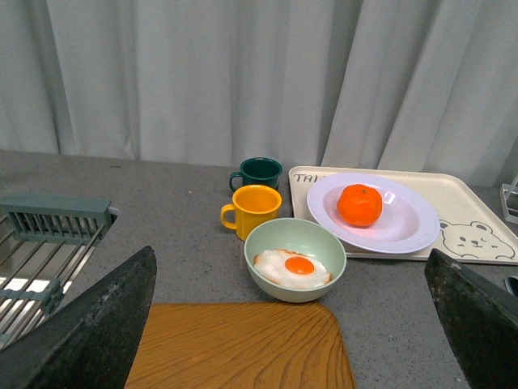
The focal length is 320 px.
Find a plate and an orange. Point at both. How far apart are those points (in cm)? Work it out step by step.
Plate: pixel (407, 227), depth ≈ 56.0 cm
Orange: pixel (360, 203), depth ≈ 52.8 cm
Difference in the image plane ≈ 10.2 cm
Depth difference = 56.0 − 52.8 = 3.2 cm
Total distance = √(difference in the image plane² + depth difference²) = √(10.2² + 3.2²) = 10.7 cm
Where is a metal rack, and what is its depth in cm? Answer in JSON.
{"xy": [51, 232], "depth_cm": 60.2}
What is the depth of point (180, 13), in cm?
55.9
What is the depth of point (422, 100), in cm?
60.9
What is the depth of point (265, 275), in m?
0.426
